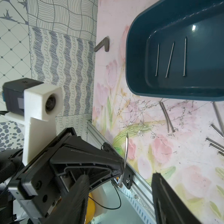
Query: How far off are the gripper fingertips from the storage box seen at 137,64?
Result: 29.4 centimetres
